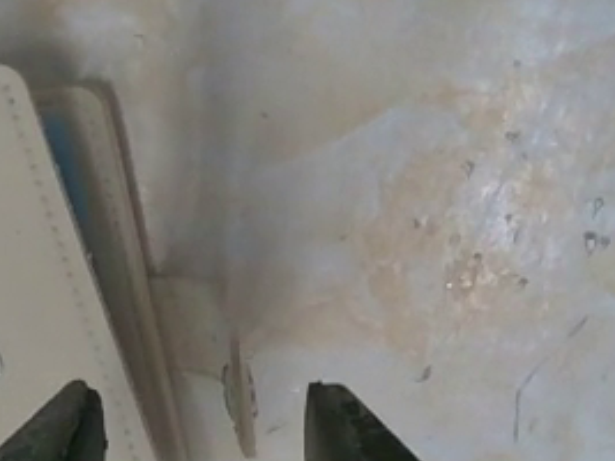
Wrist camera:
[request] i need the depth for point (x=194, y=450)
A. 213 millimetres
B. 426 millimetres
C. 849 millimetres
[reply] A.
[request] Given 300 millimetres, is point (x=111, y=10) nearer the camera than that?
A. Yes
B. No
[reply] A.
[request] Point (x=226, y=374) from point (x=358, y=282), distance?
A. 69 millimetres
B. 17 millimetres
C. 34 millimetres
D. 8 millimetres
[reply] C.
